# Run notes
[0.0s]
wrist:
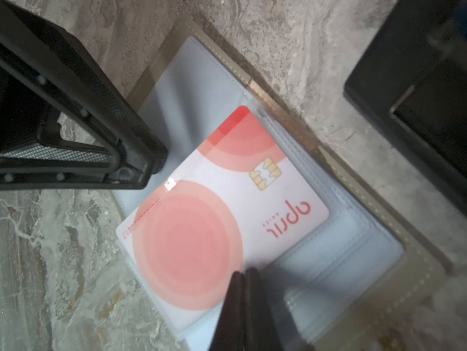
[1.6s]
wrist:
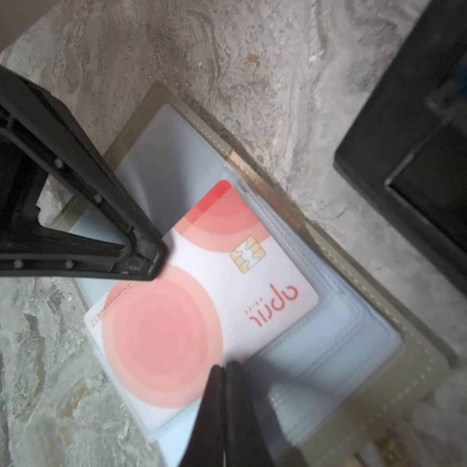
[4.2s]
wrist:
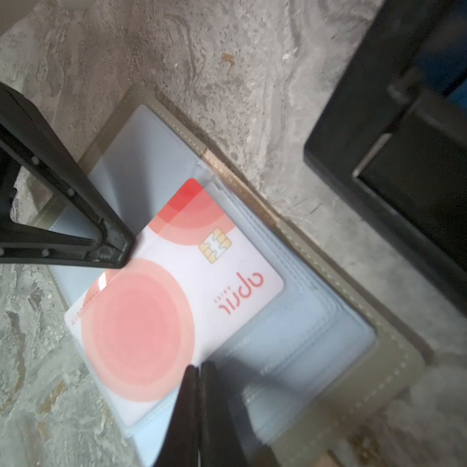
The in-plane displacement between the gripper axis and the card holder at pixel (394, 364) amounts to 59 mm to the right and 20 mm up.
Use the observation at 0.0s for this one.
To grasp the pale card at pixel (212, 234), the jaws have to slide left.
